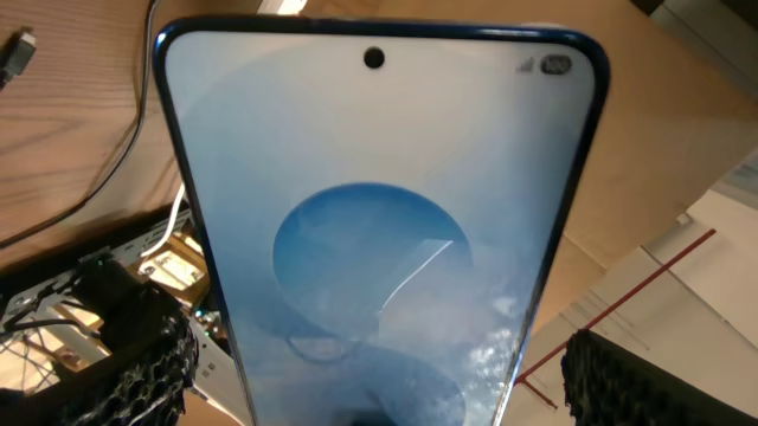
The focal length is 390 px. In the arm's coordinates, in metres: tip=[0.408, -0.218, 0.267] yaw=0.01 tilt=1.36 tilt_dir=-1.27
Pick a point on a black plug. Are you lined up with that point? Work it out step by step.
Black plug: pixel (19, 49)
Spot straight below the gripper: (364, 339)
Offset right in the picture ~ -0.045 m
Offset up in the picture ~ -0.177 m, ignoring height (the point only appears above the landing spot because of the viewpoint)
Picture right, in the arm's axes = (cos(yaw), sin(yaw)) = (cos(0.01), sin(0.01)) = (1.000, 0.010)
Picture up, in the arm's axes = (-sin(yaw), cos(yaw)) = (-0.010, 1.000)
Move = offset right * picture right + offset up * picture up = -0.045 * (1.000, 0.010) + (-0.177) * (-0.010, 1.000) = (-0.043, -0.177) m
Target = tip + move = (0.408, -0.218) + (-0.043, -0.177) = (0.365, -0.395) m
Distance to move = sqrt((-0.043)**2 + (-0.177)**2) = 0.182 m
Lined up (within 0.02 m)? 0.182 >= 0.02, so no
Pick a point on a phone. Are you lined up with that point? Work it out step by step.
Phone: pixel (383, 140)
Spot straight below the gripper: (364, 339)
Offset right in the picture ~ 0.040 m
Offset up in the picture ~ 0.021 m
Picture right, in the arm's axes = (cos(yaw), sin(yaw)) = (cos(0.01), sin(0.01)) = (1.000, 0.010)
Picture up, in the arm's axes = (-sin(yaw), cos(yaw)) = (-0.010, 1.000)
Move = offset right * picture right + offset up * picture up = 0.040 * (1.000, 0.010) + 0.021 * (-0.010, 1.000) = (0.040, 0.021) m
Target = tip + move = (0.408, -0.218) + (0.040, 0.021) = (0.448, -0.197) m
Distance to move = sqrt(0.040**2 + 0.021**2) = 0.045 m
Lined up (within 0.02 m)? 0.045 >= 0.02, so no
